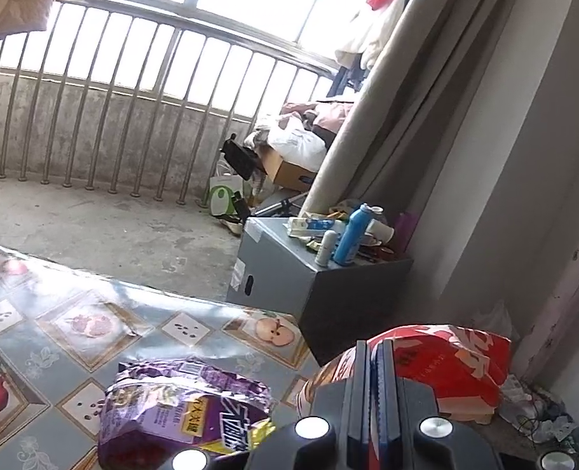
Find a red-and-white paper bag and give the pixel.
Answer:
(436, 368)

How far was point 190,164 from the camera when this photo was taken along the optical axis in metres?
2.290

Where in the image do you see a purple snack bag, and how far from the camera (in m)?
[182,414], 0.341 m

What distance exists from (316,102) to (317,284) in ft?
3.690

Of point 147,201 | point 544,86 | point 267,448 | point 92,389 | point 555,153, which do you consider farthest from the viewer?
point 147,201

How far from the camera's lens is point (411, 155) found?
152.3 centimetres

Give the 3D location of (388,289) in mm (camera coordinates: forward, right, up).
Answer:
(1407, 363, -202)

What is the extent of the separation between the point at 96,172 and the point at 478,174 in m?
2.004

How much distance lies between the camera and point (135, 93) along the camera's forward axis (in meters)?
1.968

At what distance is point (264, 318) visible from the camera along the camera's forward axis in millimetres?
649

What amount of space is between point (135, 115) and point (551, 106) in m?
2.056

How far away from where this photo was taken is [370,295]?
1329mm

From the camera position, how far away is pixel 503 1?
1.214 m

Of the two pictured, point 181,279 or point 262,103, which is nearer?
point 181,279

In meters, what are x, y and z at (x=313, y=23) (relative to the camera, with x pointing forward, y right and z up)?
(2.267, 0.089, 1.364)

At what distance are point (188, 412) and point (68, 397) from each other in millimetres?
159

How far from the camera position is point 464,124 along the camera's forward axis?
1405 mm

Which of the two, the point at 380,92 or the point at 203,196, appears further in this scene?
the point at 203,196

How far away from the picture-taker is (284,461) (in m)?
0.067
